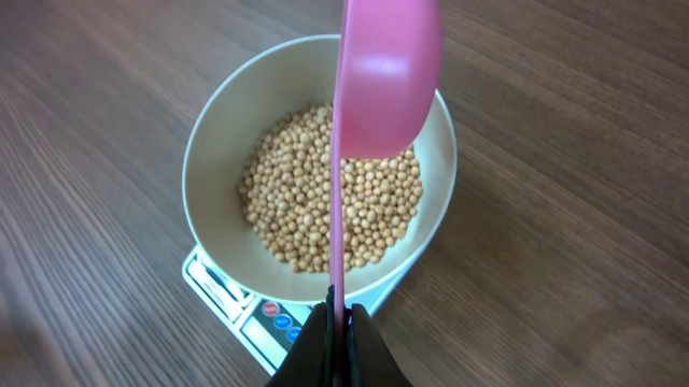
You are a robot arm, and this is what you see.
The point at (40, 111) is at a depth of 42cm.
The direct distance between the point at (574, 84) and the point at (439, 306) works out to 21cm.
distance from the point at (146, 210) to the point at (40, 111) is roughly 22cm
